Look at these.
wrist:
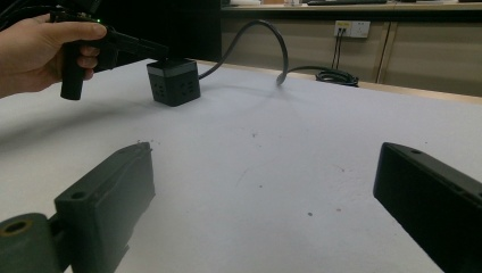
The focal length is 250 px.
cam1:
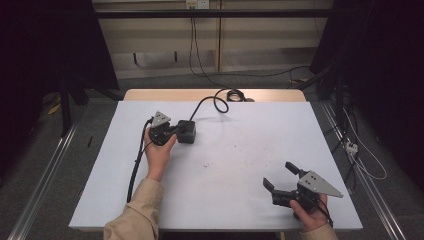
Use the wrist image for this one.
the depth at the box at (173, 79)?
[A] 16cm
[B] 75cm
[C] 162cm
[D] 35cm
D
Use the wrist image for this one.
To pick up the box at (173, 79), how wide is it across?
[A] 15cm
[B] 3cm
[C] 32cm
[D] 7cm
D
